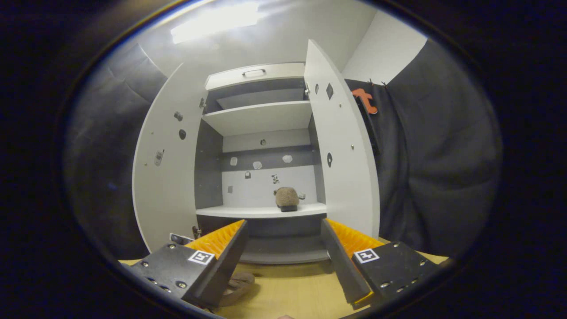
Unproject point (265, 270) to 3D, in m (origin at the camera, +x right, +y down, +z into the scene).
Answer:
(-0.079, 0.505, 0.426)

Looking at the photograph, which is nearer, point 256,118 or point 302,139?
point 256,118

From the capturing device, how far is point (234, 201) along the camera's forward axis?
2.321ft

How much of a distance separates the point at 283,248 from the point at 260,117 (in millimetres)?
653

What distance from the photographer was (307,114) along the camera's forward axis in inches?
24.55

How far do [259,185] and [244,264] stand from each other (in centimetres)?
46.3

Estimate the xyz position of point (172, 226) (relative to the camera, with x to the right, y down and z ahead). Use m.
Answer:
(-0.334, 0.215, 0.282)

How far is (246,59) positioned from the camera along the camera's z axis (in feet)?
4.549

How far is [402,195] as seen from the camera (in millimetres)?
752

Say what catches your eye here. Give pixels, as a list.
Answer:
- shelf [254,211]

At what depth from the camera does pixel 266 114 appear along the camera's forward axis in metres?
0.606

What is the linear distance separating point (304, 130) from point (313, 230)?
61.5cm

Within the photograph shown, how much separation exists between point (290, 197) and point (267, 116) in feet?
1.408

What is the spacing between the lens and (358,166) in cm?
21.3

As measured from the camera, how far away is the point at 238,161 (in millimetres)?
754

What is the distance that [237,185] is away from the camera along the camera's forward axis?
28.59 inches

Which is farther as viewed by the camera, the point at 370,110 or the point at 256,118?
the point at 370,110

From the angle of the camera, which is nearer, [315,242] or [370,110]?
[315,242]
